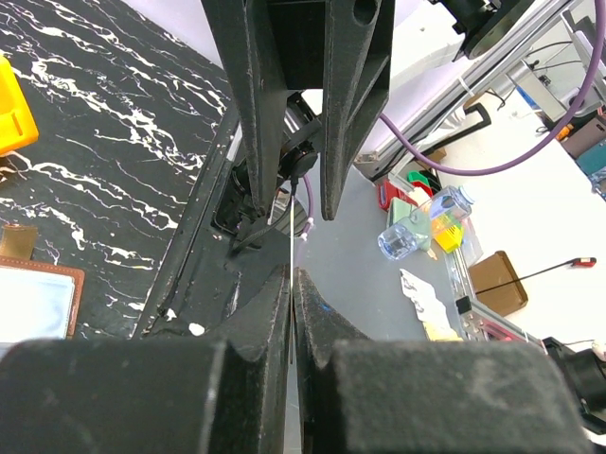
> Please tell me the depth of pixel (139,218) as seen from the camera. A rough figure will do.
around 39 centimeters
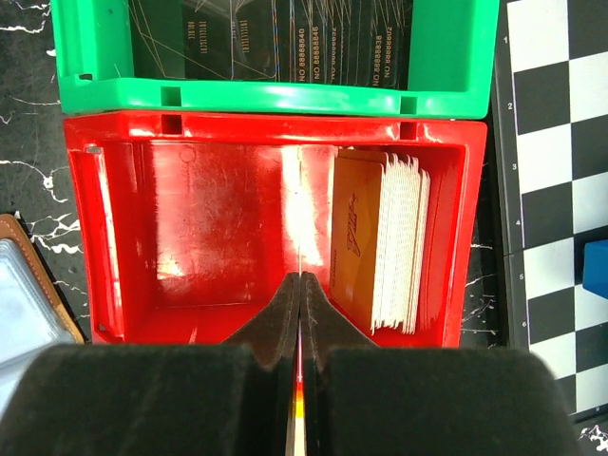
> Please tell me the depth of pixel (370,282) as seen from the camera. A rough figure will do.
around 19 centimeters
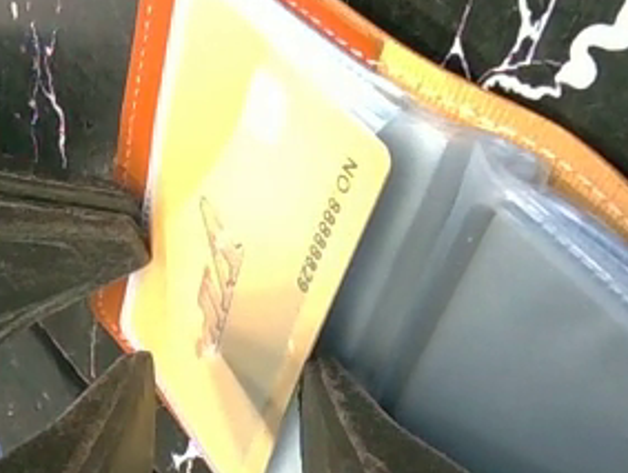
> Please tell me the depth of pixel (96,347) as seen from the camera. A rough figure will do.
around 22 centimeters
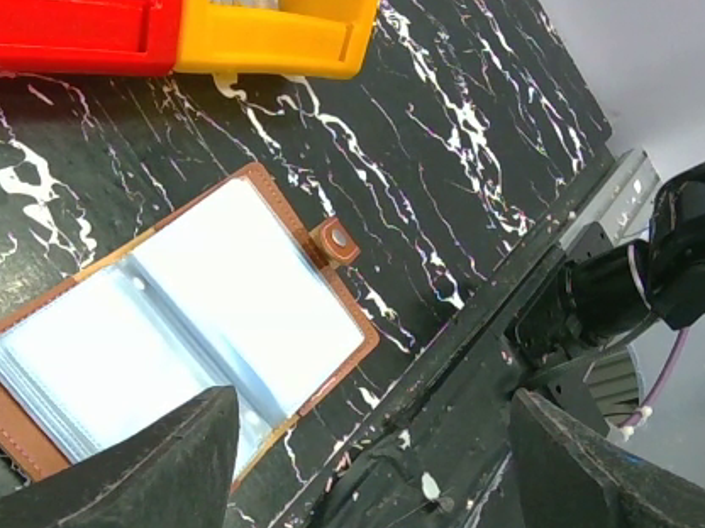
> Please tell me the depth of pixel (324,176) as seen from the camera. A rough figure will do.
around 38 centimeters
